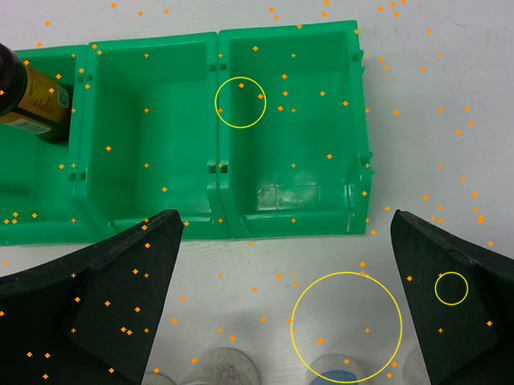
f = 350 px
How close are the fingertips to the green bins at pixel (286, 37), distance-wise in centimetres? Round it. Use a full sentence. From the end effector fingertips to the green bins at pixel (286, 37) it is 21 centimeters.
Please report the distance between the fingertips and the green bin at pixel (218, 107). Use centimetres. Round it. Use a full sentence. The Euclidean distance from the gripper fingertips to the green bin at pixel (218, 107) is 17 centimeters.
